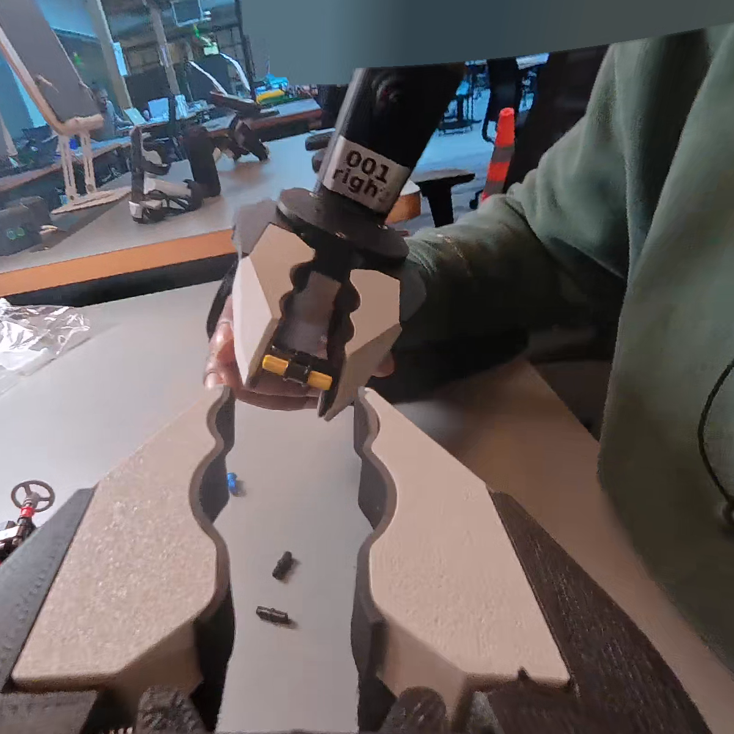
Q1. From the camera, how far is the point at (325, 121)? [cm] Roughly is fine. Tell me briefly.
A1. Looks like 268 cm.

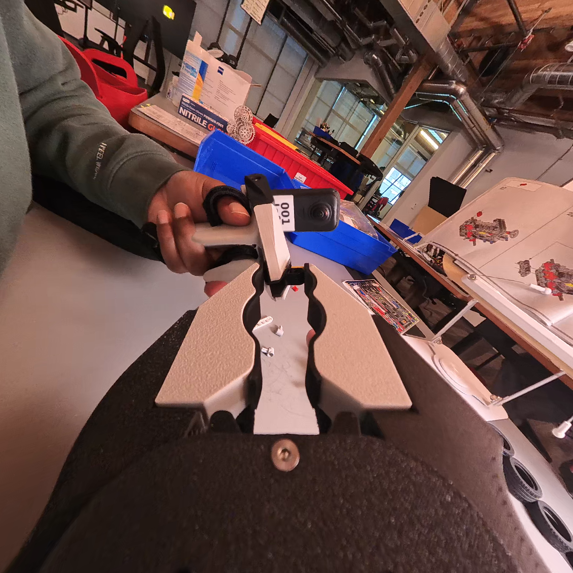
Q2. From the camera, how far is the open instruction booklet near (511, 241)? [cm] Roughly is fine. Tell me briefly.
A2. Looks like 41 cm.

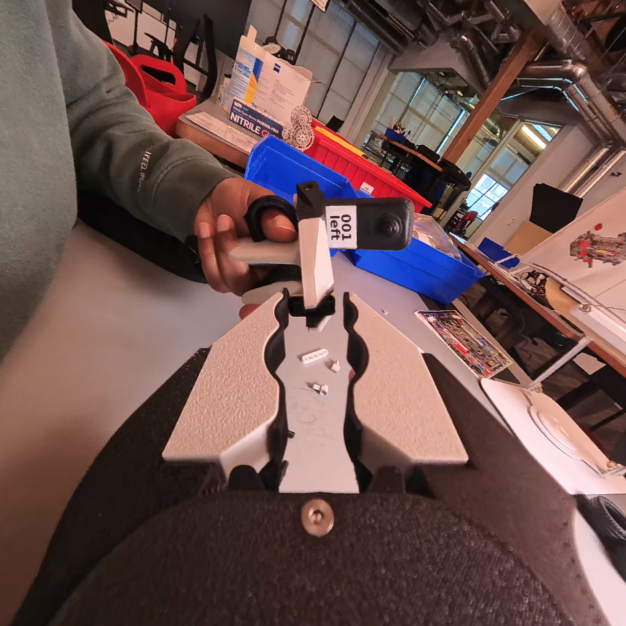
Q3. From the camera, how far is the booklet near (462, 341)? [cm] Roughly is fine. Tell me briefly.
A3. Looks like 53 cm.

